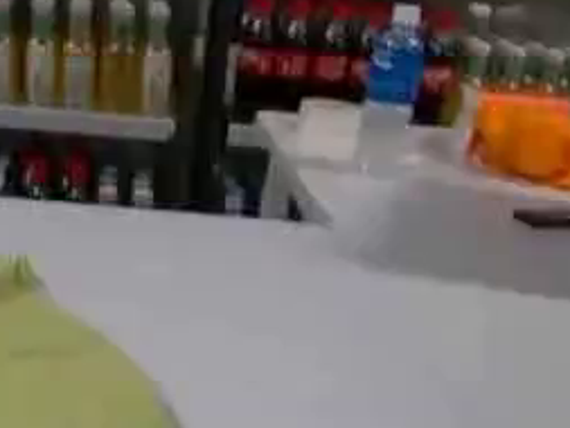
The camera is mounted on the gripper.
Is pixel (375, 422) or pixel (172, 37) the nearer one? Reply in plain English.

Pixel (375, 422) is nearer the lens.

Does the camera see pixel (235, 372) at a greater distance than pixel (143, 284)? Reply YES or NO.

NO.

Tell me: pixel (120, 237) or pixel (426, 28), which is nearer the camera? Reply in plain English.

It's pixel (120, 237).

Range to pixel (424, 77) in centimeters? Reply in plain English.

It's 155 centimetres away.

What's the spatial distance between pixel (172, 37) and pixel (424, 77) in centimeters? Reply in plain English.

Roughly 49 centimetres in a straight line.

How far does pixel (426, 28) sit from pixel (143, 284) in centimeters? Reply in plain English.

About 114 centimetres, straight-line.

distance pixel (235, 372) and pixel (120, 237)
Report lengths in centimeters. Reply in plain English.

It's about 23 centimetres.

